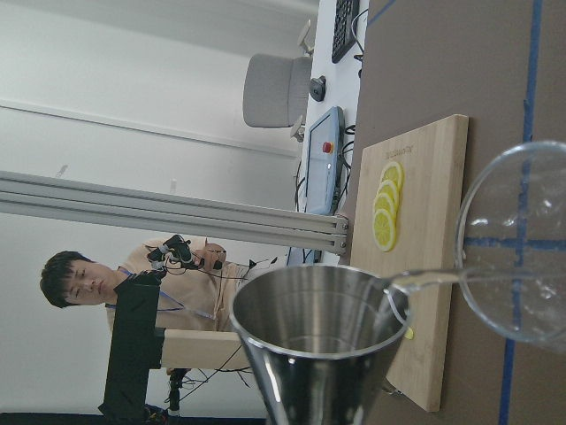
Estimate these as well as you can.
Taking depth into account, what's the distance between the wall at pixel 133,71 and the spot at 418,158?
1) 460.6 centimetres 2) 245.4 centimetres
2)
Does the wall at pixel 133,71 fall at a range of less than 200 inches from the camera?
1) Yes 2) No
1)
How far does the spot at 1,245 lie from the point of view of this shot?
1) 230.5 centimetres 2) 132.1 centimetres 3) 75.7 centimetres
1)
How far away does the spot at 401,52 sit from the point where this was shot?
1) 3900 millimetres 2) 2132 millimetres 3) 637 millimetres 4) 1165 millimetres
3)
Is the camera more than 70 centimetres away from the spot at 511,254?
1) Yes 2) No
2)
